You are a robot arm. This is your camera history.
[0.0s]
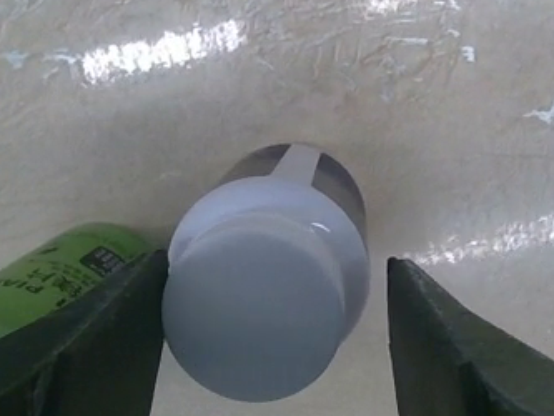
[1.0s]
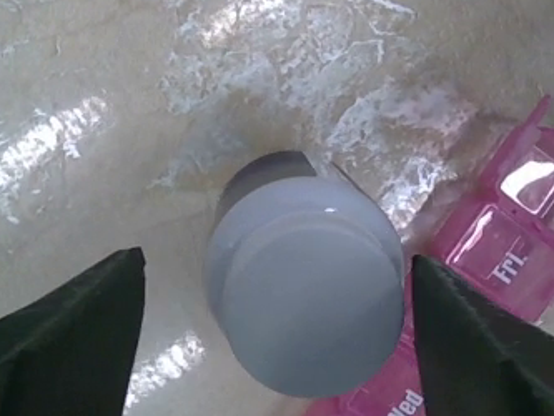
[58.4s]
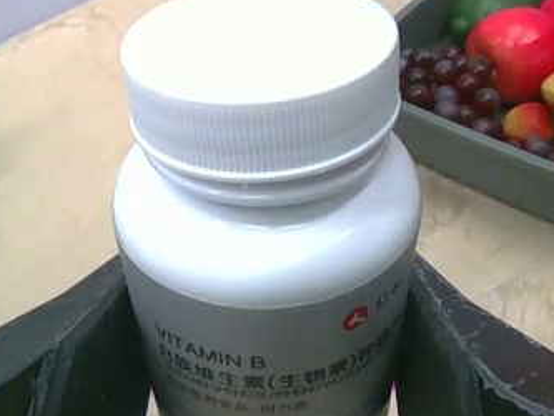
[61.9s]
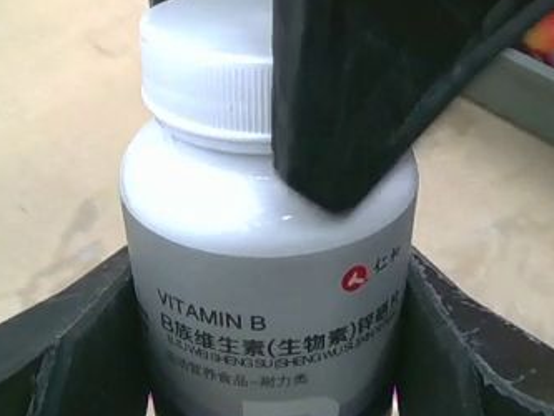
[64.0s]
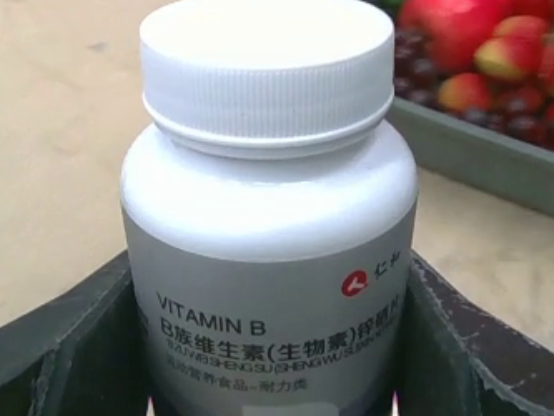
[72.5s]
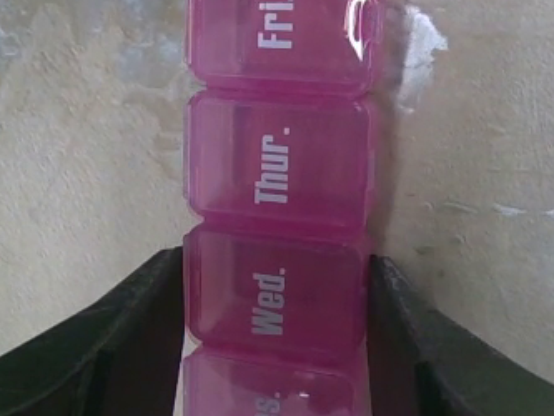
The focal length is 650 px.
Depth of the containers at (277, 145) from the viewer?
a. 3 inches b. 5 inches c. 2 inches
b. 5 inches
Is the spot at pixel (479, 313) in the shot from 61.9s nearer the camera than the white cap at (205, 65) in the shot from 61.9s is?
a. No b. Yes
a. No
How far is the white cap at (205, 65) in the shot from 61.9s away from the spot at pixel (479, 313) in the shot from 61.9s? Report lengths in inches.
2 inches.
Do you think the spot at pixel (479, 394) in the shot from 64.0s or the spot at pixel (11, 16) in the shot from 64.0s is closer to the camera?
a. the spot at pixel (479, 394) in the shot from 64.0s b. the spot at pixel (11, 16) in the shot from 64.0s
a. the spot at pixel (479, 394) in the shot from 64.0s
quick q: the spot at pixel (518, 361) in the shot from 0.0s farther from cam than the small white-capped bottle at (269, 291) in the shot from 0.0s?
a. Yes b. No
b. No
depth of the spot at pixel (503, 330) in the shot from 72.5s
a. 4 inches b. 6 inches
b. 6 inches
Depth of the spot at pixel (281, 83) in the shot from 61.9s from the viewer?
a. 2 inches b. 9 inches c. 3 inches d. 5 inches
c. 3 inches
